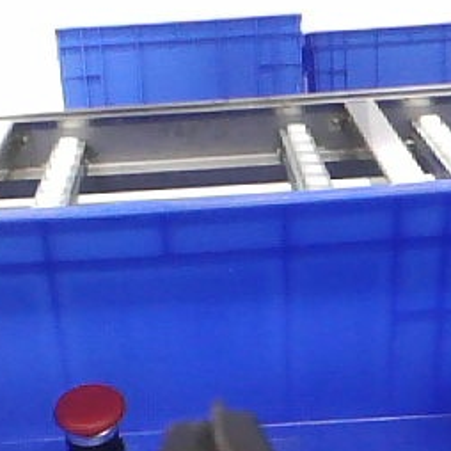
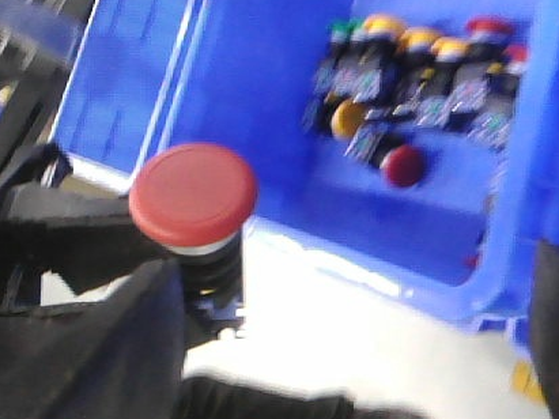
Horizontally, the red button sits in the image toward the left.
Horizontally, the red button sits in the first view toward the left.
